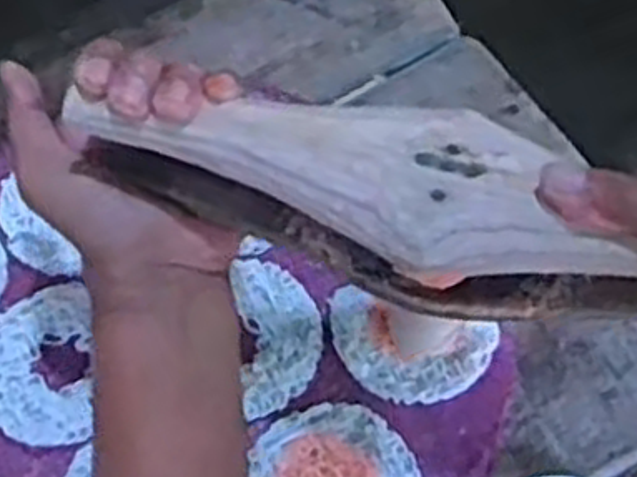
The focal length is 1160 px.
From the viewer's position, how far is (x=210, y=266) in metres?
0.480

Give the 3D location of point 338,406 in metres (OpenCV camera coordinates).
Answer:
(0.010, 0.080, 0.552)

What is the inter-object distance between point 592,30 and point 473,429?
57.8cm

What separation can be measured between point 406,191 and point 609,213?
73mm

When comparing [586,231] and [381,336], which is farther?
[381,336]

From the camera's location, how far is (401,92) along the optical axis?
2.086ft

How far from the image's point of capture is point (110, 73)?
17.52 inches

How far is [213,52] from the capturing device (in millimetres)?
659

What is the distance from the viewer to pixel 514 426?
1.792ft

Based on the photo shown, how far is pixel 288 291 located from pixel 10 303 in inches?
5.50

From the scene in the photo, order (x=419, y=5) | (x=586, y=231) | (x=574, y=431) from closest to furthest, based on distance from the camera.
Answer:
(x=586, y=231), (x=574, y=431), (x=419, y=5)

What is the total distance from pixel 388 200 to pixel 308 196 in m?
0.030

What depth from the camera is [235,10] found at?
670 millimetres

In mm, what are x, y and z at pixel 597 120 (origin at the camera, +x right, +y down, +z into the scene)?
(236, -100, 976)

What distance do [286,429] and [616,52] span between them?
59.6 centimetres

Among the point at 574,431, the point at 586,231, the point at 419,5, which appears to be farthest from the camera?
the point at 419,5

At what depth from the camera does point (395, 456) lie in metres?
0.536

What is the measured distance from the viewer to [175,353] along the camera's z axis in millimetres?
457

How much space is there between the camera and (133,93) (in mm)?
439

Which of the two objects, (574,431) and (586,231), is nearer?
(586,231)

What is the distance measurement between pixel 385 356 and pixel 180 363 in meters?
0.134

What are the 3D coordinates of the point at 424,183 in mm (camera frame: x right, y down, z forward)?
(40, -20, 429)

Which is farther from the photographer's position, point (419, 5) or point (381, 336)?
point (419, 5)
